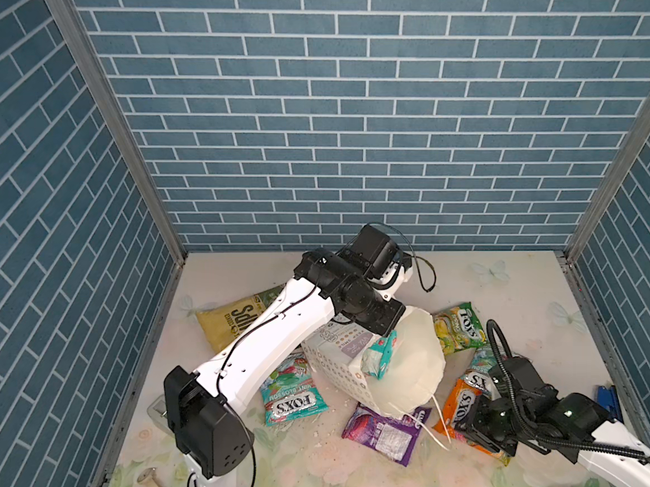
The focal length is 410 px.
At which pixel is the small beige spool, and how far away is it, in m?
(148, 477), 0.812 m
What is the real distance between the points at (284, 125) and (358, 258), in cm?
51.9
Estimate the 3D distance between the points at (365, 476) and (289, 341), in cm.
46.2
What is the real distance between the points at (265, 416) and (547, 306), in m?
0.783
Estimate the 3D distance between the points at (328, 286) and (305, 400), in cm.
46.3
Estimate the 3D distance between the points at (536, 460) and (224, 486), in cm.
63.0
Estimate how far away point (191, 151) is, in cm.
101.1
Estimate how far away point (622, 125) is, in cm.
96.3
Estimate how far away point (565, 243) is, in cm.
126.0
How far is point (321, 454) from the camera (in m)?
0.864
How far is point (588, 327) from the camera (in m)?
1.086
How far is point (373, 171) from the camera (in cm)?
105.5
